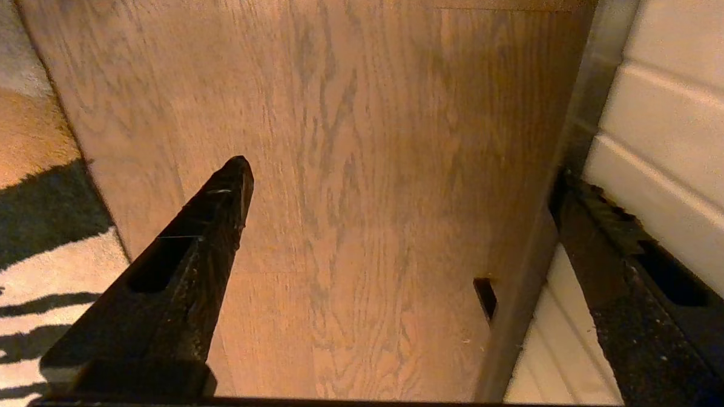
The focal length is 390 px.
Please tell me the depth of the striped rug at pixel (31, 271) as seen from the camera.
45.9 cm

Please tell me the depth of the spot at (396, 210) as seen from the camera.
44.6 cm

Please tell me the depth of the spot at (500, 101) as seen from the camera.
38.0 cm

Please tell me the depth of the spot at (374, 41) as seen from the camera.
34.6 cm

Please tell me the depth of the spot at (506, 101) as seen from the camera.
38.0 cm

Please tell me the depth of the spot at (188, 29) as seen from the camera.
33.4 cm

